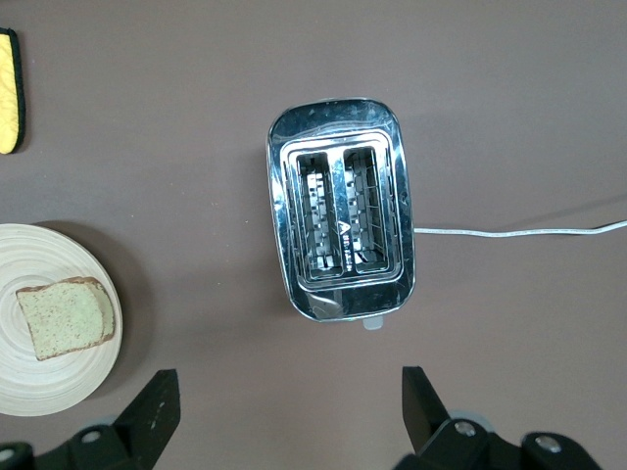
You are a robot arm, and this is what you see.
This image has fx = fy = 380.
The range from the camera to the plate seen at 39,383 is 60.7 centimeters.
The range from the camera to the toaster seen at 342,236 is 42.6 centimeters.
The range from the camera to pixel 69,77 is 57.5 centimeters.
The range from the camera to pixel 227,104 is 58.2 centimeters.
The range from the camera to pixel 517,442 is 63.7 centimeters.
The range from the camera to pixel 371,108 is 40.8 centimeters.
